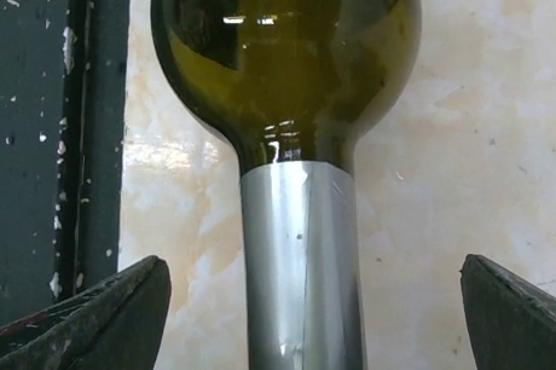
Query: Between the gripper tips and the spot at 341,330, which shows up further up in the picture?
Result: The gripper tips.
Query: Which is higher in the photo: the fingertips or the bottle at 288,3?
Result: The bottle at 288,3.
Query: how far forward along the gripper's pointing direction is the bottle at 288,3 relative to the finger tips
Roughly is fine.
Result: 1 in.
